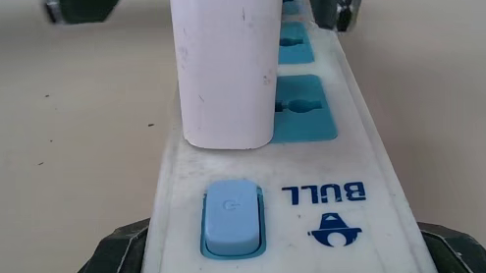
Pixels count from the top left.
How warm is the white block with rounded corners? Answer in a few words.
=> Can't tell from a photo.
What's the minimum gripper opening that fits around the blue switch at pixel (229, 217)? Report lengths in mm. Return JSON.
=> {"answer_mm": 12}
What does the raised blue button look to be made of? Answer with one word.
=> Plastic
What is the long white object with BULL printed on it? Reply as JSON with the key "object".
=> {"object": "power strip"}
